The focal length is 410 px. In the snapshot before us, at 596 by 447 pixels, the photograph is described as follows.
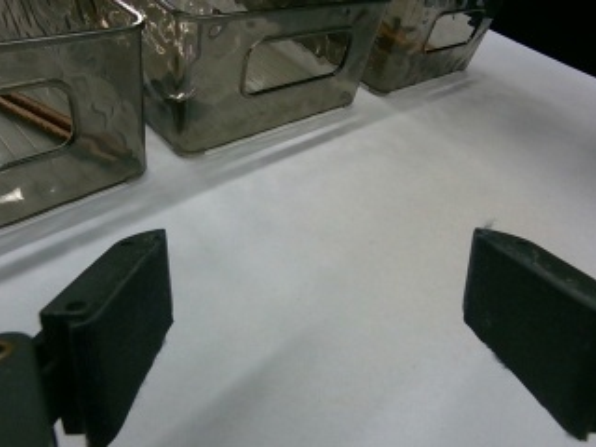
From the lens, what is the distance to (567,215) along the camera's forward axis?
26.7 cm

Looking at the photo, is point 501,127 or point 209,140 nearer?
point 209,140

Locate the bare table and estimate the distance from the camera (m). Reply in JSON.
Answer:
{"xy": [339, 244], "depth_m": 0.203}

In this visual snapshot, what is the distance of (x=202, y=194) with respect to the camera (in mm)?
207

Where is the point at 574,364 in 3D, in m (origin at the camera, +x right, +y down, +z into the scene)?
(0.047, 0.024, 0.070)

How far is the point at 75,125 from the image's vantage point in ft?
0.521

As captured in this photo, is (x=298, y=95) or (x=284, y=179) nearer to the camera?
(x=284, y=179)

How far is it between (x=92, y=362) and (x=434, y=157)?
263 mm

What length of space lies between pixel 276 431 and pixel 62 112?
0.199 metres

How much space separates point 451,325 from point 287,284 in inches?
2.99

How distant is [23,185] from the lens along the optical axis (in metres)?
0.158

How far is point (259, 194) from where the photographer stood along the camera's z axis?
0.710 ft

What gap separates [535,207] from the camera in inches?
10.42

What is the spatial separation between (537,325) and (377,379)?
91 mm

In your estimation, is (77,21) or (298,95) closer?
(77,21)

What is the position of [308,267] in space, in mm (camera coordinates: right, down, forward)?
(5, 20, 189)

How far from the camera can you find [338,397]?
14.8 centimetres

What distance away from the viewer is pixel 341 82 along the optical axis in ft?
0.903
